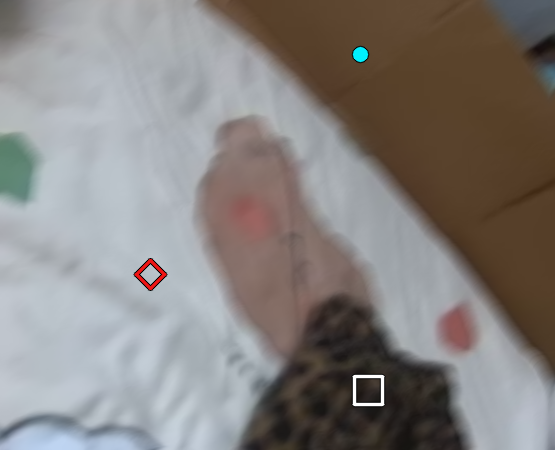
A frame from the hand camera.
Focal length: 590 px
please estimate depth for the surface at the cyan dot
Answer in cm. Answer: 61.3
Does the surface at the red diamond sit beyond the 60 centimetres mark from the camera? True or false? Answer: False
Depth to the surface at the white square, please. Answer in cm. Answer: 35.1
